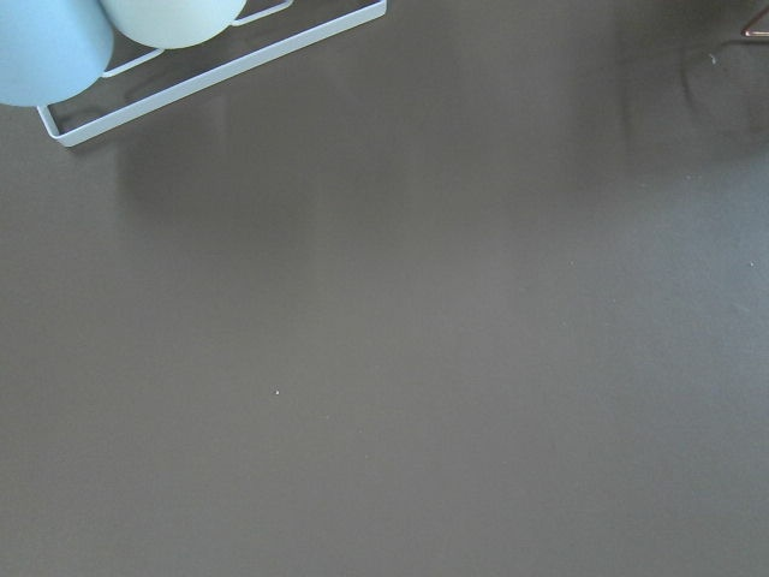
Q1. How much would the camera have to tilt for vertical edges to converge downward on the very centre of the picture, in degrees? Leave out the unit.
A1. 7

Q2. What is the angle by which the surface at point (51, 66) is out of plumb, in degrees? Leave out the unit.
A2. 8

